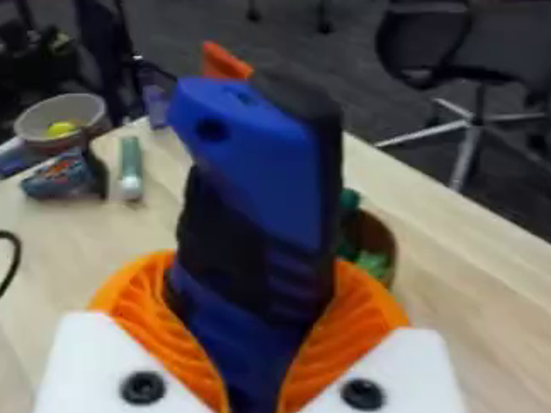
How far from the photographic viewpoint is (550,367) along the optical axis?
60.5cm

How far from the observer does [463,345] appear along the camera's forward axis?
631 mm

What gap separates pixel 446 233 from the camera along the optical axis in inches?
29.90

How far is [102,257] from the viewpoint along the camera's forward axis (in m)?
0.77

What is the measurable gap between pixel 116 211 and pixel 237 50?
218.3 cm

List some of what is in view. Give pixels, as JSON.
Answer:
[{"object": "screwdriver", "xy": [249, 245]}]

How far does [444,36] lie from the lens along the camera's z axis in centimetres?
179.5

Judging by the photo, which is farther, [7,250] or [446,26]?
[446,26]

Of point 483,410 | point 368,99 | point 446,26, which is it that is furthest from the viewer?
point 368,99

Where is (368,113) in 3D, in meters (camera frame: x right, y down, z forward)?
(0.352, -0.358, 2.416)

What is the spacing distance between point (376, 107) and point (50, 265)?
1870 mm

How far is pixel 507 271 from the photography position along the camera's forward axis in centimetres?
70.6

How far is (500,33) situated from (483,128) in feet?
1.09

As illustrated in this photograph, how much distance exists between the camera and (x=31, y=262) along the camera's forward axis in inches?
30.19

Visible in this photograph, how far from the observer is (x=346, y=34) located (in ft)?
9.63

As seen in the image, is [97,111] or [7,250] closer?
[7,250]

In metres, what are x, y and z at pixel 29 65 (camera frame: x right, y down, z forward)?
(-0.960, -0.552, 2.388)

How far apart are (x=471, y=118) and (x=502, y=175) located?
0.768 ft
